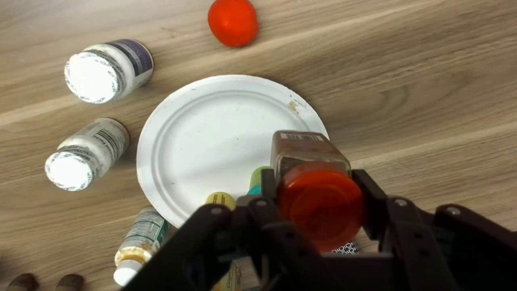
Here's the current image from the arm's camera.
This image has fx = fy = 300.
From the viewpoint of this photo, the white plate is 330 mm away.
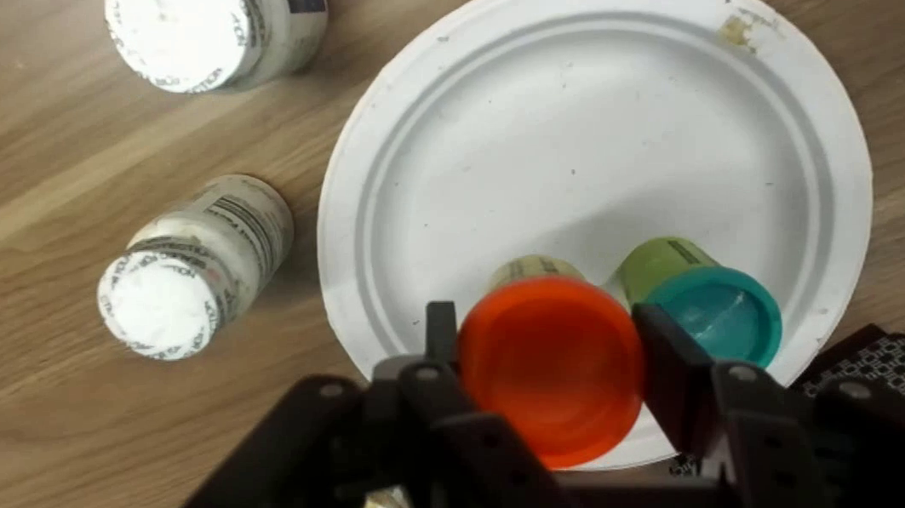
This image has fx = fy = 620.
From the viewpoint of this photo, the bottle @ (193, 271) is 196 mm away.
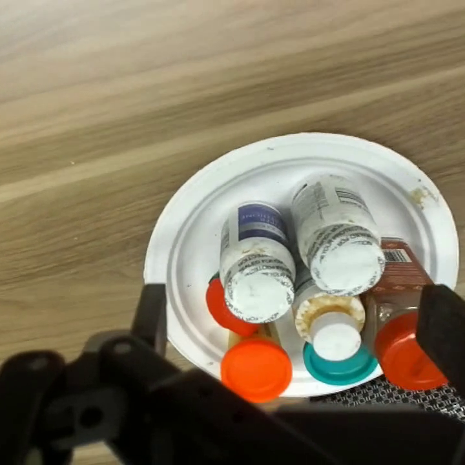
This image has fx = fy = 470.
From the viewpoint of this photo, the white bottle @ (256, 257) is 266 mm away.
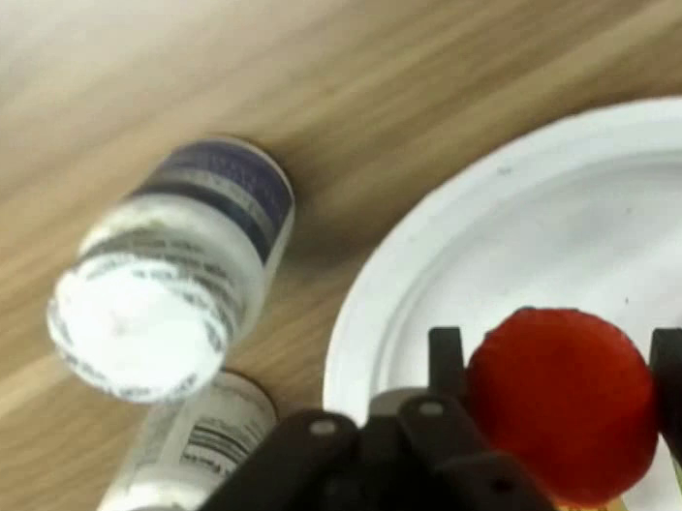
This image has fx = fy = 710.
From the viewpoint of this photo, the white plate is 231 mm away.
